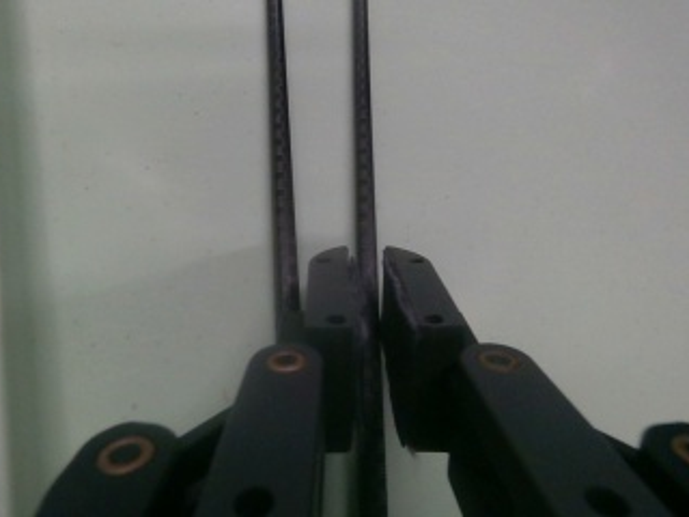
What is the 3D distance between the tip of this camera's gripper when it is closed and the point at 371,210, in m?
0.024

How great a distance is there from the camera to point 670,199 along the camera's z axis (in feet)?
0.555

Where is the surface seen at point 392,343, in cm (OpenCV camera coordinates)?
(0.9, 1.5, 8.5)

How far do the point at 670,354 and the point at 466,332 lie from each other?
4.24 inches

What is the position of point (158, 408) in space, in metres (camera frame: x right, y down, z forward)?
(-0.038, 0.031, 0.093)

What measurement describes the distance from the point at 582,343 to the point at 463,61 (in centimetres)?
9.7

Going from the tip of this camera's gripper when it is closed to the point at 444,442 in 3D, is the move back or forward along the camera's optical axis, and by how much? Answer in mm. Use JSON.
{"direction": "back", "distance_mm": 36}

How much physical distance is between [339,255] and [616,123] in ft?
0.446

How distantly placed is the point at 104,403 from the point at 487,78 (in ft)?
0.487

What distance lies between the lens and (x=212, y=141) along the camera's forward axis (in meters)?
0.118

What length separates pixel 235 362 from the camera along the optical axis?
10.1 cm

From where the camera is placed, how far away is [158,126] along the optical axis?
4.51 inches

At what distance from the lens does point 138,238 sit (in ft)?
0.340

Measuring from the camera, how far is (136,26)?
0.122 m

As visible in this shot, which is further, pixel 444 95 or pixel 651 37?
pixel 651 37

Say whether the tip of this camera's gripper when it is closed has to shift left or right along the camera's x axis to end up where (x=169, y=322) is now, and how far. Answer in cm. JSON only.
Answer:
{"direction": "left", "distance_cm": 4.2}

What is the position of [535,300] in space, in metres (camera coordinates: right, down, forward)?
(0.053, 0.012, 0.134)

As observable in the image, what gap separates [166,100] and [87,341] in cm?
6.3

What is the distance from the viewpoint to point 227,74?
0.126 meters

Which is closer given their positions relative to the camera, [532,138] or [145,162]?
[145,162]

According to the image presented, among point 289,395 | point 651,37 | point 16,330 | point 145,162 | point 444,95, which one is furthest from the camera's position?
point 651,37

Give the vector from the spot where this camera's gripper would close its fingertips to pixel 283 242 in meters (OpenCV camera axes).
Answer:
(-0.019, -0.011, 0.000)

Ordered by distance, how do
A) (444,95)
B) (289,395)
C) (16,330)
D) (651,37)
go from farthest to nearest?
1. (651,37)
2. (444,95)
3. (16,330)
4. (289,395)

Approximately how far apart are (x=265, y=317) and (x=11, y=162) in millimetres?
65

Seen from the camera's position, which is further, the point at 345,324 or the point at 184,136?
the point at 184,136

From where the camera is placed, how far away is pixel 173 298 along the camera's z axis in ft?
0.333

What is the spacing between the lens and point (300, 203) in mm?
120
